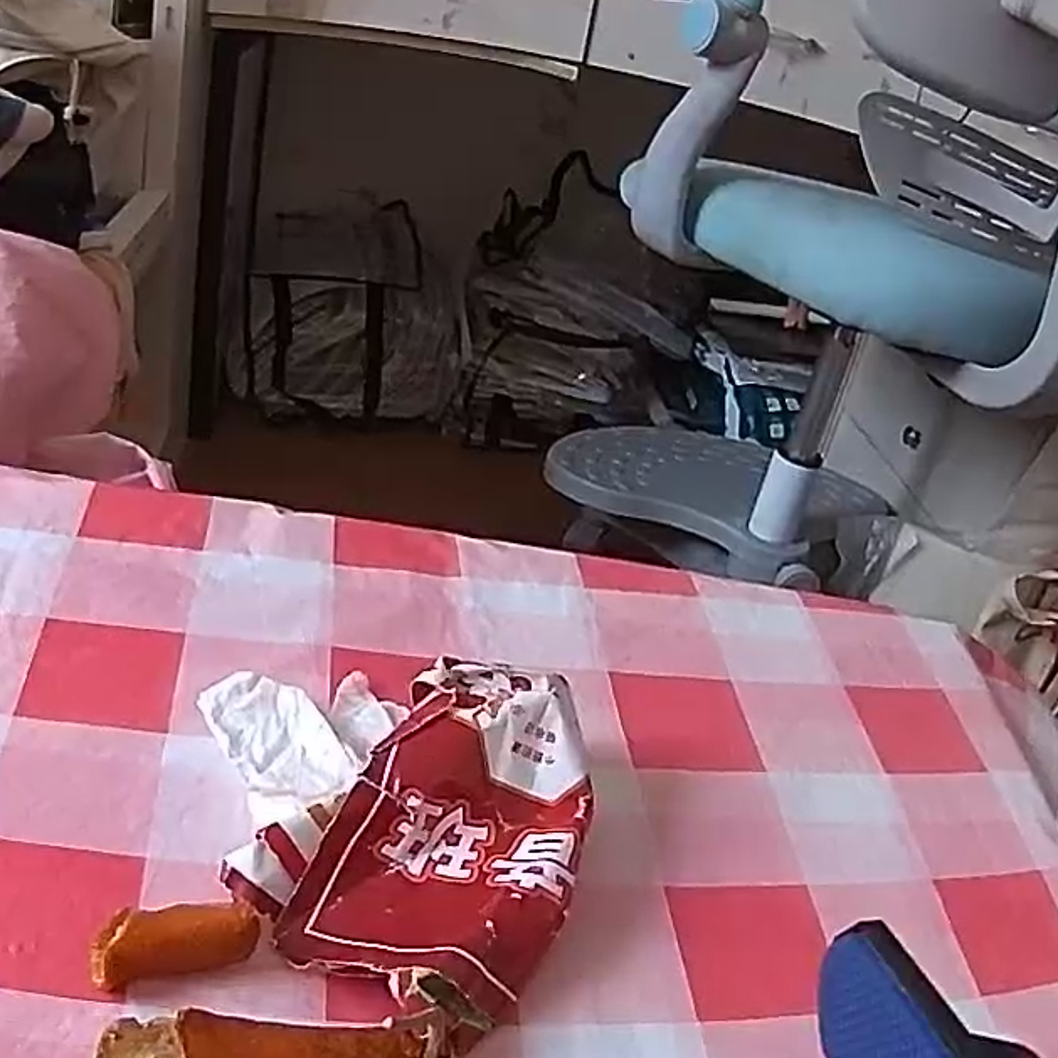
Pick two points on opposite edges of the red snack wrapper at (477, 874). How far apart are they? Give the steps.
Real size ≈ 7.8 cm
Opposite edges: (368, 763), (549, 948)
Size in the image = √((549 − 368)² + (948 − 763)²) = 259 px
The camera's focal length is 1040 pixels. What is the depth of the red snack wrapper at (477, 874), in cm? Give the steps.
Distance from the camera = focal length × real size / size in the image = 1040 × 7.8 / 259 = 31.3 cm
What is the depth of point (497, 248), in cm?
150.3
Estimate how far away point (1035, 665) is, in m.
0.914
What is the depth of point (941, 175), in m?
0.633
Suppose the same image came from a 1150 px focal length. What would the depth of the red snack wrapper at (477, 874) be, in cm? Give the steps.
Distance from the camera = focal length × real size / size in the image = 1150 × 7.8 / 259 = 34.6 cm
